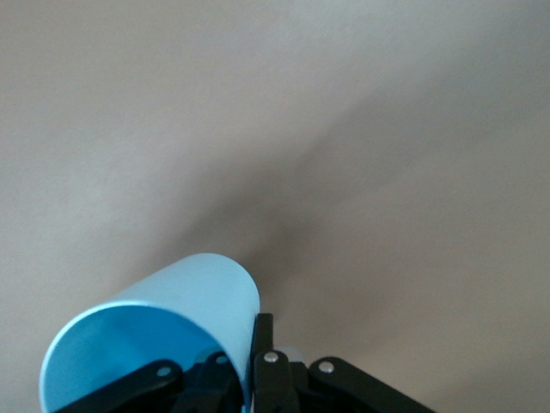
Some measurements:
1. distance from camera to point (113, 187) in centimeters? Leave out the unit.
33.0
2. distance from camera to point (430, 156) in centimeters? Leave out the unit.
31.0
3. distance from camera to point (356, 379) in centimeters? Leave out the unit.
10.2
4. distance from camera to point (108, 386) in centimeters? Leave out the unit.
10.1
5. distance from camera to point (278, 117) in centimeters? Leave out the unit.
30.3
